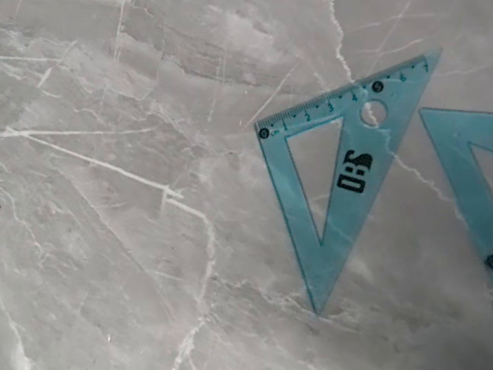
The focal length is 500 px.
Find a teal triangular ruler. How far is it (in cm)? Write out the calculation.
Location: (366, 152)
Opposite edges: (255, 125), (381, 184)
Size in the image = √((381 − 255)² + (184 − 125)²) = 139 px
Actual size ≈ 5.6 cm
Depth = focal length × actual size / size in the image = 500 × 5.6 / 139 = 20.1 cm
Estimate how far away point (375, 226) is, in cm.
19.4
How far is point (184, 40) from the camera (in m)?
0.229
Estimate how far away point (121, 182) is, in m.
0.226
